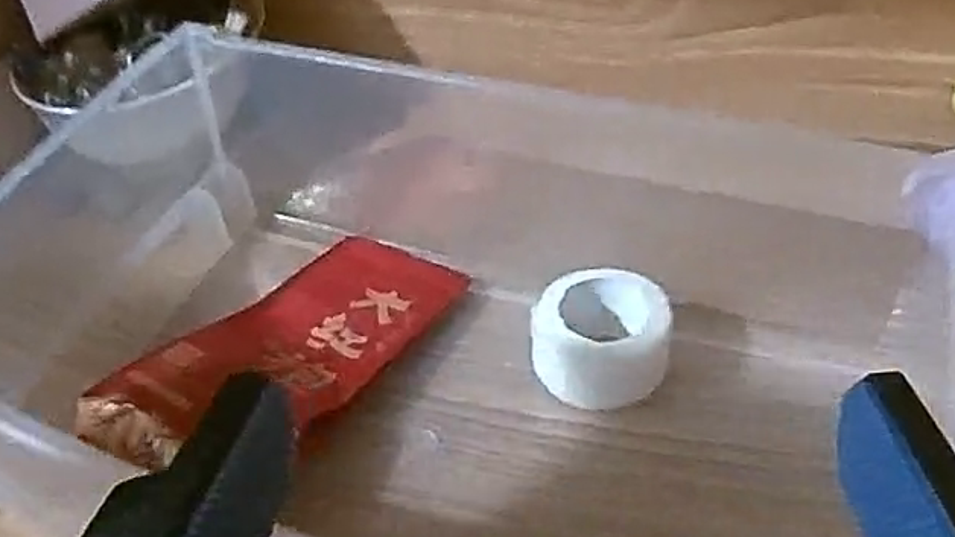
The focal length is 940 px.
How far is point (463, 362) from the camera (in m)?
0.286
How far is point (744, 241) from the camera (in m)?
0.283
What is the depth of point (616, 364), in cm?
26.1
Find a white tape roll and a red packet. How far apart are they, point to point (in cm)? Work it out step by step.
White tape roll: pixel (596, 321), depth: about 28.0 cm
Red packet: pixel (361, 300), depth: about 29.8 cm
Offset across the image: about 7.6 cm
Depth offset = 29.8 - 28.0 = 1.8 cm
Straight-line distance = sqrt(offset across the image^2 + depth offset^2) = sqrt(7.6^2 + 1.8^2) = 7.8 cm
